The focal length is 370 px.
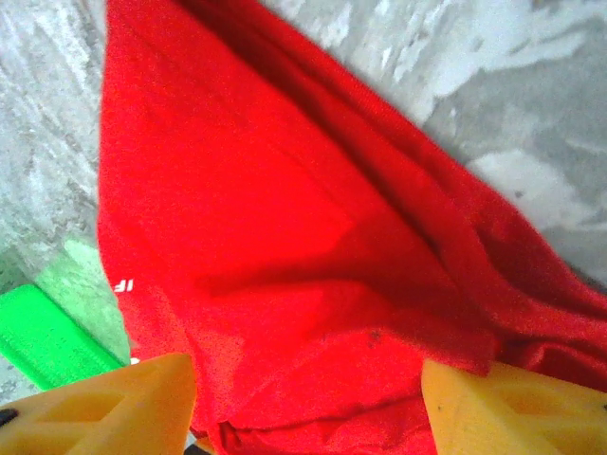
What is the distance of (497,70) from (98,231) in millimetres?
161

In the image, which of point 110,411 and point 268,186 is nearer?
point 110,411

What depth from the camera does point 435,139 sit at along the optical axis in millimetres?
75

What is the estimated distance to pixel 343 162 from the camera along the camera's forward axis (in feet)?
0.28

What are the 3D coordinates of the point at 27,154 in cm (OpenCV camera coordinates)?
(-17.5, -4.6, 23.1)

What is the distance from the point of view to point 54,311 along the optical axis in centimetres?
63.6

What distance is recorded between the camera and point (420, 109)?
0.240ft

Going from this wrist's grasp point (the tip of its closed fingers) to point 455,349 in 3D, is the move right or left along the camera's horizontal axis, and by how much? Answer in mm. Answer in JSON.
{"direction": "right", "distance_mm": 33}

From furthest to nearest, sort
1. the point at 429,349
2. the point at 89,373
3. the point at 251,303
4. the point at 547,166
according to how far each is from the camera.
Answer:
the point at 89,373, the point at 251,303, the point at 429,349, the point at 547,166

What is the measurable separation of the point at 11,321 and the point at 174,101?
2.270 ft

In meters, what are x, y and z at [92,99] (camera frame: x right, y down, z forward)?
(-0.083, -0.050, 0.143)

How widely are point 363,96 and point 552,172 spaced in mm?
38

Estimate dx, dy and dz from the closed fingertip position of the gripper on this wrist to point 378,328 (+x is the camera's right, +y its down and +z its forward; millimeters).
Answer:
(20, -7, 10)

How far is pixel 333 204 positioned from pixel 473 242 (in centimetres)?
3.4

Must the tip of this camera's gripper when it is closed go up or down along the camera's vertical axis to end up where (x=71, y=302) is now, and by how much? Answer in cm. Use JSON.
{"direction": "down", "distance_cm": 7.4}

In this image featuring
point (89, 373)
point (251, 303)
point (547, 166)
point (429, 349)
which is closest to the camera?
point (547, 166)

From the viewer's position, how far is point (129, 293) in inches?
7.72

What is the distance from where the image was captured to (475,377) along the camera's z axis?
74 millimetres

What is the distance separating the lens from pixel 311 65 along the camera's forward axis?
7.8cm

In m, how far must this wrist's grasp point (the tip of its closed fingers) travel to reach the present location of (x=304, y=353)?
0.06

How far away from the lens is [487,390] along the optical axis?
0.227 ft

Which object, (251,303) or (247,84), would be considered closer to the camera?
(247,84)

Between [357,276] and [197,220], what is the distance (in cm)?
5.9

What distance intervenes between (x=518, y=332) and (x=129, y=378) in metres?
0.09

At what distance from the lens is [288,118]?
0.275 feet

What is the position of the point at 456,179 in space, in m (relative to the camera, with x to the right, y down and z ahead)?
(0.031, -0.010, 0.076)

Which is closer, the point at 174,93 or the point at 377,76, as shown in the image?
the point at 377,76
